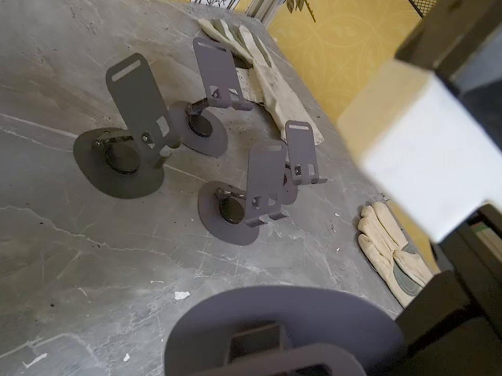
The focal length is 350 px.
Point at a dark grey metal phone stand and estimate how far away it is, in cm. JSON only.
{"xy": [120, 159], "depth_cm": 35.7}
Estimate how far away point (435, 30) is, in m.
0.070
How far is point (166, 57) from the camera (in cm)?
48.8
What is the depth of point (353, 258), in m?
0.542
